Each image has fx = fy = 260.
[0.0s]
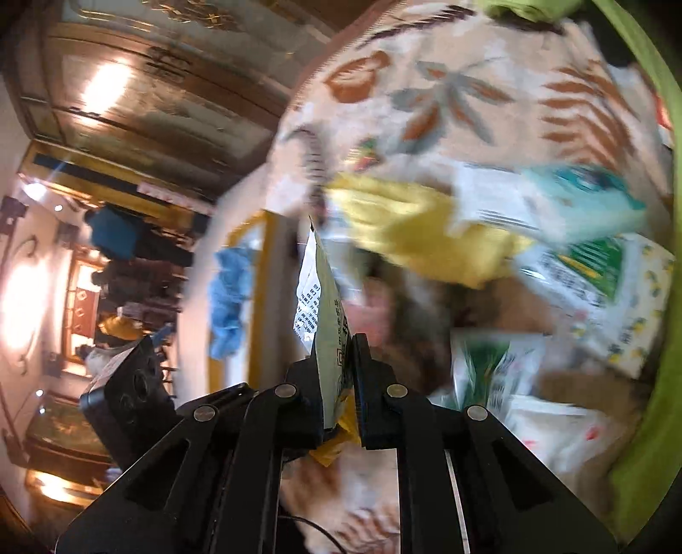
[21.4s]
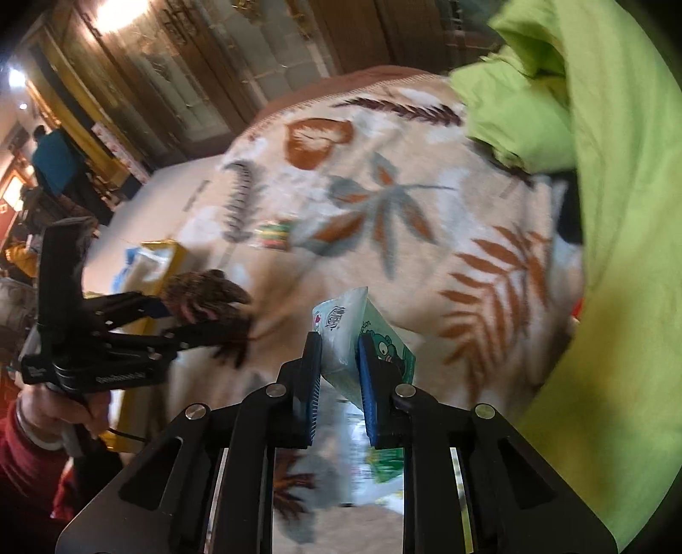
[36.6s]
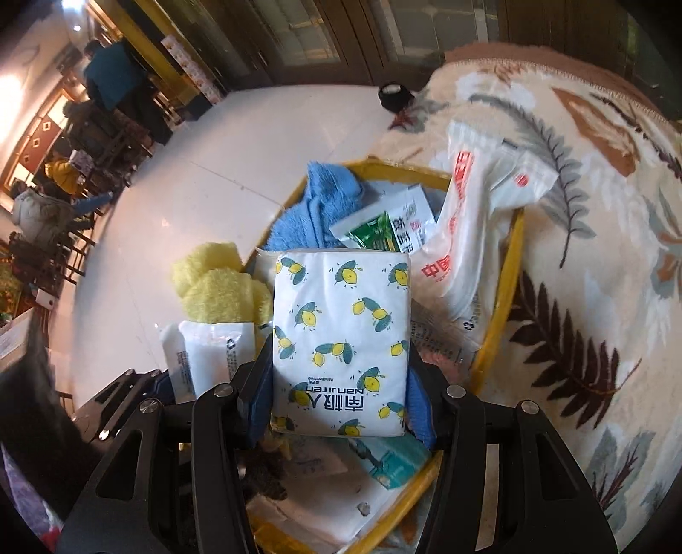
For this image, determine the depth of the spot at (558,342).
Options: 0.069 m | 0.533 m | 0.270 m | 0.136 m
0.136 m
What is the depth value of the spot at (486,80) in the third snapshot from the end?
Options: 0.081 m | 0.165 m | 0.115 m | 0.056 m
0.165 m
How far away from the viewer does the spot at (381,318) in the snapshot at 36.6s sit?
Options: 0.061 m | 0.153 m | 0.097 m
0.097 m
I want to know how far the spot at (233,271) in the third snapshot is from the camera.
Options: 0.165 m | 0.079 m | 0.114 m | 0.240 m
0.165 m
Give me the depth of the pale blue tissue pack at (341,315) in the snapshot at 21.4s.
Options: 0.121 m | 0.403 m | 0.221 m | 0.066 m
0.121 m
